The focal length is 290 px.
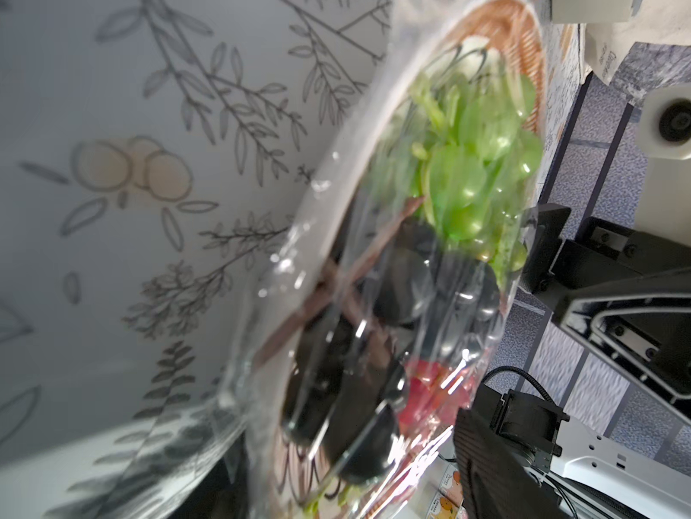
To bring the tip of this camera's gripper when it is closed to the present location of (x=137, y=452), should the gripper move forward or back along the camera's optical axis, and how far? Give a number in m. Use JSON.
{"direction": "back", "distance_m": 0.019}

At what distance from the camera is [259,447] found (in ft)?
0.281

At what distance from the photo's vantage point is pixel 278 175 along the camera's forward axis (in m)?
0.082

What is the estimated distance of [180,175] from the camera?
2.52 inches

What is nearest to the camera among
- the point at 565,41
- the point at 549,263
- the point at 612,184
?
the point at 549,263

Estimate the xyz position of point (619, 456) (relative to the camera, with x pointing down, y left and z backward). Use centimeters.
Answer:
(23.5, -35.0, -35.1)

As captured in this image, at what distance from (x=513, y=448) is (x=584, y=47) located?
551 mm

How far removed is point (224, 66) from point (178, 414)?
0.272ft

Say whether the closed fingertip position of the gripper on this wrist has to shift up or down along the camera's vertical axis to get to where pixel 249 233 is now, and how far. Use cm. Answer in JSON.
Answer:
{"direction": "up", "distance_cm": 5.7}

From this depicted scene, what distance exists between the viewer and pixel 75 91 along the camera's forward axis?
0.049 m

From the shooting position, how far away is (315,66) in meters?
0.080

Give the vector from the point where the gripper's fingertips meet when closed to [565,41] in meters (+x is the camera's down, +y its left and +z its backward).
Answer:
(-0.288, -0.252, -0.228)

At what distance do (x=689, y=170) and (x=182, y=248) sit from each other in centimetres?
22.6

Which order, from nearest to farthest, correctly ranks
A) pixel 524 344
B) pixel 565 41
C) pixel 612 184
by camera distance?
pixel 565 41 → pixel 612 184 → pixel 524 344

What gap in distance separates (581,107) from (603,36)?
29.0 cm

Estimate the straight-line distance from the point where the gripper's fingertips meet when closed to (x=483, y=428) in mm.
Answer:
37

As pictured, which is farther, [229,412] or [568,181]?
[568,181]

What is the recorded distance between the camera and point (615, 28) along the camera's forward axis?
0.326 metres

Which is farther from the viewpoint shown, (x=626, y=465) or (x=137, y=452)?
(x=626, y=465)

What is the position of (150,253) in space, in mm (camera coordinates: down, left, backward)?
(-1, 41, -64)

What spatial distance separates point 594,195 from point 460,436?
2.352 feet

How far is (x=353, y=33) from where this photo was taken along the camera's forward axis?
3.37 inches

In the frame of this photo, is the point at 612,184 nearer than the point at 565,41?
No

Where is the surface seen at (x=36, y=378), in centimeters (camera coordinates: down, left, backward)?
(2.0, 5.6, -5.7)

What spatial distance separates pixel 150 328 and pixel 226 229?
0.027 m

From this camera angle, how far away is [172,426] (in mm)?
82

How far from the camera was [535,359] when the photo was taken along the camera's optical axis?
2.255 ft
